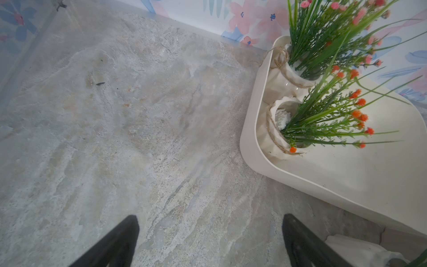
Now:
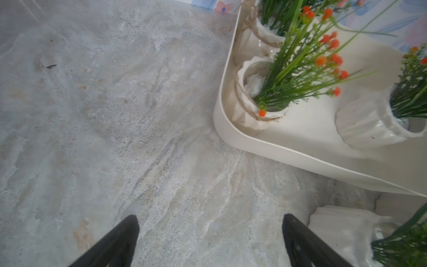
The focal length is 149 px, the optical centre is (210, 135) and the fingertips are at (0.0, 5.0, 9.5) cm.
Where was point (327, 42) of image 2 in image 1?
[355, 99]
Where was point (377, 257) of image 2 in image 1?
out of view
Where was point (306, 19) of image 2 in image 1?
[337, 78]
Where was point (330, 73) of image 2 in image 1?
[355, 124]
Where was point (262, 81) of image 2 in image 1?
[288, 117]
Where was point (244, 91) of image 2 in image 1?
[276, 127]
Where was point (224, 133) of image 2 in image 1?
[251, 159]
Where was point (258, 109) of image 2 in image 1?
[288, 145]
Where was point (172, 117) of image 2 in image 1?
[202, 139]
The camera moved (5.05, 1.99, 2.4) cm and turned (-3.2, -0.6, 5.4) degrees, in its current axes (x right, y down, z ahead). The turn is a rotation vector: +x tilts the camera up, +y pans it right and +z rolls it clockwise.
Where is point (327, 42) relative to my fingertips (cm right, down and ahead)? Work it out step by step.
Same point in image 1: (355, 99)
Lens distortion: small, but non-square pixels can throw off triangulation
Depth by eye: about 14.0 cm
Right of the camera: about 11.0 cm
Down from the camera: about -8.2 cm
Offset = (right, down, depth) - fingertips = (11.0, -8.2, 14.0) - (0.0, 5.0, 9.5) = (11.0, -13.2, 4.5) cm
Between the fingers? no
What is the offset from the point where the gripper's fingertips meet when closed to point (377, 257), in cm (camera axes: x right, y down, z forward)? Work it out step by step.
Same point in image 1: out of view, so can't triangulate
Depth by eye: about 17.7 cm
Right of the camera: about 19.9 cm
Down from the camera: about 13.6 cm
Offset = (right, down, depth) - fingertips = (19.9, 13.6, 17.7) - (0.0, 5.0, 9.5) = (19.9, 8.6, 8.2) cm
Between the fingers? no
